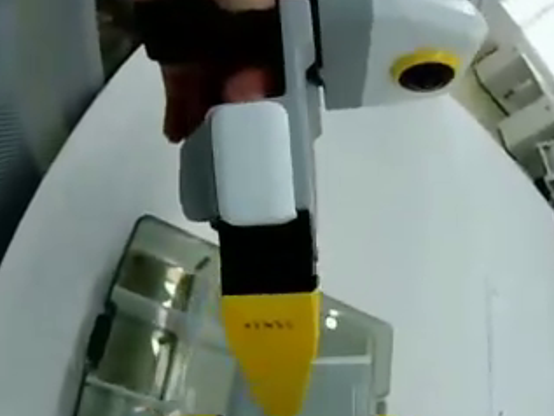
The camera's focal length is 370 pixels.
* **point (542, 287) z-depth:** 67 centimeters.
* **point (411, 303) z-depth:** 39 centimeters.
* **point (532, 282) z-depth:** 64 centimeters.
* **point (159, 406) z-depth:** 21 centimeters.
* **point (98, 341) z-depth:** 18 centimeters.
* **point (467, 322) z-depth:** 44 centimeters.
